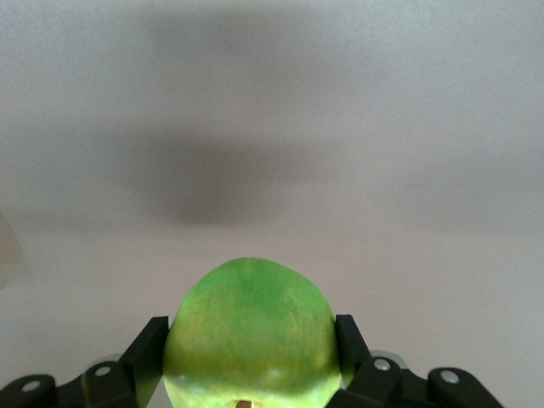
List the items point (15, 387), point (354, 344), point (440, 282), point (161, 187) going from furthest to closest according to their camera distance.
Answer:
point (440, 282), point (161, 187), point (354, 344), point (15, 387)

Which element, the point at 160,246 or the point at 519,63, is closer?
the point at 519,63

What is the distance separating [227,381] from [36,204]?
378mm

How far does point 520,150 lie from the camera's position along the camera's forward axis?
0.300m

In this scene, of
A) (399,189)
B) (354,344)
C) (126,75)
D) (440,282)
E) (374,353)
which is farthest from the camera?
(374,353)

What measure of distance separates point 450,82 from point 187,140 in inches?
9.57

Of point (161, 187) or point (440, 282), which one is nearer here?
point (161, 187)

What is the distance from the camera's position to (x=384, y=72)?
0.277m

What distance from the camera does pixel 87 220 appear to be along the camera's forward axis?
391 mm

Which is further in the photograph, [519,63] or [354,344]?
[519,63]

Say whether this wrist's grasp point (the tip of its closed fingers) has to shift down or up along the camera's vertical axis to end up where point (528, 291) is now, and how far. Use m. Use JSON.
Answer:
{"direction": "down", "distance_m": 0.042}

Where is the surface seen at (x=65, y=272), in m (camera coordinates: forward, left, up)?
(0.442, 0.282, -0.091)

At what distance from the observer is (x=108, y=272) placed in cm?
43.5

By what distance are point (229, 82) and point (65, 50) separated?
150 millimetres

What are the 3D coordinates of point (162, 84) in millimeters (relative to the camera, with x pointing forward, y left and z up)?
(299, 102, 110)

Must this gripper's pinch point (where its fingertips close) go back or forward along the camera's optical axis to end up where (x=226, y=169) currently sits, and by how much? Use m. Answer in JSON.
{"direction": "forward", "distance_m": 0.175}

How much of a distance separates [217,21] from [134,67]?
8.7 centimetres

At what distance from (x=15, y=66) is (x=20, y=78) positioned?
10mm

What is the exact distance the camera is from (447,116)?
291mm

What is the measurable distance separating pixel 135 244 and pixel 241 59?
256mm

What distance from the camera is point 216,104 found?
0.304 metres

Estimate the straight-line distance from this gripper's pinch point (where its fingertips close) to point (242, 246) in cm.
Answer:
22.9

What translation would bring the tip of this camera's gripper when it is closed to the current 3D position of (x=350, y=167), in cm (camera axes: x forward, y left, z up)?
(16.2, -8.6, 9.7)

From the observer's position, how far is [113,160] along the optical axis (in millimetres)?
345

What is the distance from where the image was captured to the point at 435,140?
30.3cm

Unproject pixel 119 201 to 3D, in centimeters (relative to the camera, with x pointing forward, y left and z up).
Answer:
(37.2, 17.6, 0.4)

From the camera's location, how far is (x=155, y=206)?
0.371 meters
